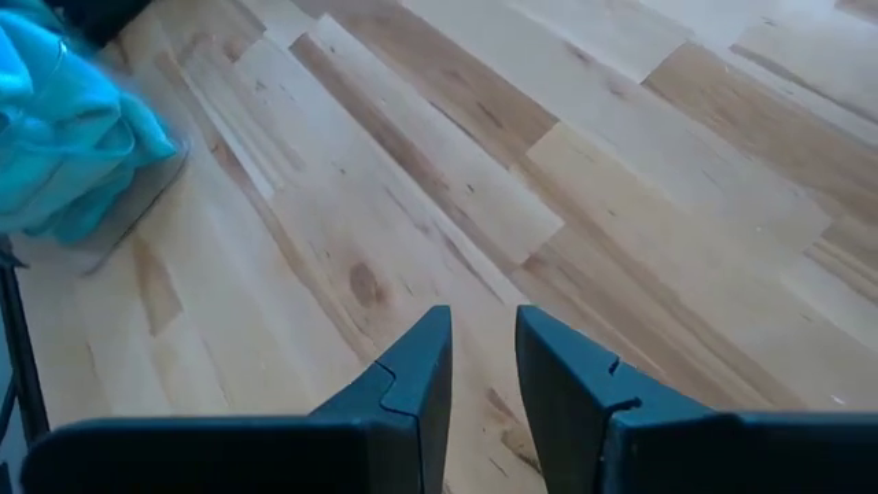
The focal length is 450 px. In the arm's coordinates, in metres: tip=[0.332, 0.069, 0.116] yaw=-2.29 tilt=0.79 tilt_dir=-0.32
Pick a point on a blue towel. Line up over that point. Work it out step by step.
Blue towel: pixel (84, 132)
Where the gripper would land: (562, 368)
Offset right in the image ~ -0.296 m
Offset up in the image ~ 0.157 m
Image right, in the arm's axes = (cos(yaw), sin(yaw)) = (cos(-2.29), sin(-2.29)) = (-0.659, -0.752)
Image up, in the arm's axes = (-sin(yaw), cos(yaw)) = (0.752, -0.659)
Move = offset right * image right + offset up * image up = -0.296 * (-0.659, -0.752) + 0.157 * (0.752, -0.659) = (0.313, 0.119) m
Target = tip + move = (0.332, 0.069) + (0.313, 0.119) = (0.645, 0.188) m
Length of the move = sqrt(0.313**2 + 0.119**2) = 0.335 m
Lined up before moving (within 0.02 m)? 0.335 >= 0.02, so no
